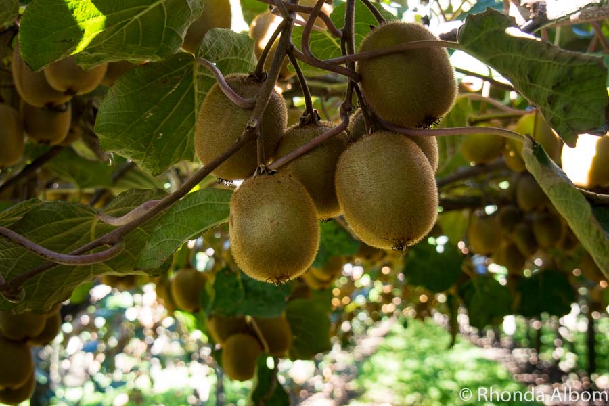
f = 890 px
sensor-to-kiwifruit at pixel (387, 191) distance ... 18.1 inches
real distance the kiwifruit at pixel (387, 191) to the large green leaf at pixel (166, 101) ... 7.0 inches
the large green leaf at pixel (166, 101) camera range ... 22.3 inches
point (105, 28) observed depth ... 20.2 inches
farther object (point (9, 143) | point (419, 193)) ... Point (9, 143)
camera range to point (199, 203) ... 20.4 inches
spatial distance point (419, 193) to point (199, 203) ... 5.3 inches
